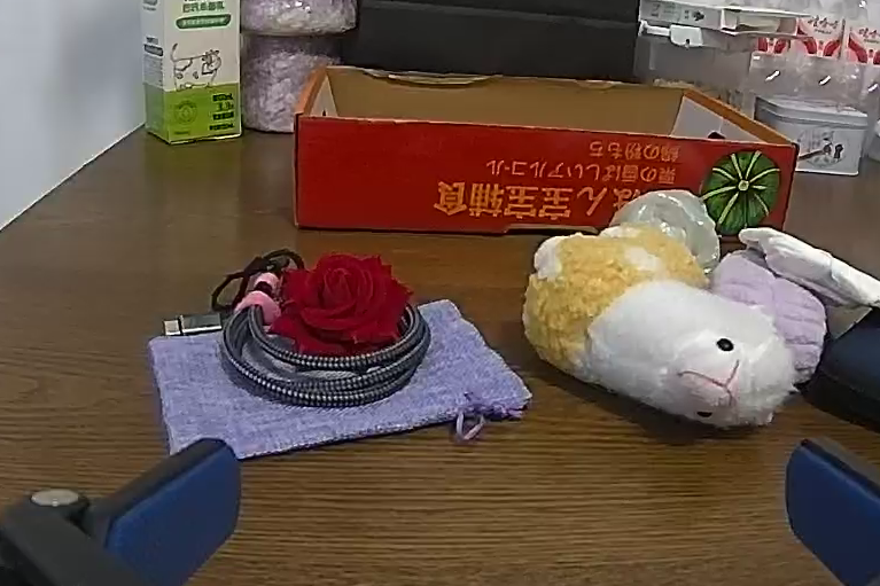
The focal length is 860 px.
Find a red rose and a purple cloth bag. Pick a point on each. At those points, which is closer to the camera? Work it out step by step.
Red rose: at (341, 301), depth: about 34.8 cm
Purple cloth bag: at (335, 424), depth: about 30.9 cm
Depths: 30.9 < 34.8
Closer: purple cloth bag
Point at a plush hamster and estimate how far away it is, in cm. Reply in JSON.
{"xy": [662, 325], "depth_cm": 32.1}
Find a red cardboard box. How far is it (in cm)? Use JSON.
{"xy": [519, 181], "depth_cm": 52.5}
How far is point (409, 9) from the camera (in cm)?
74.8
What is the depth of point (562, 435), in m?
0.32
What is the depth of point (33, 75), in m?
0.83
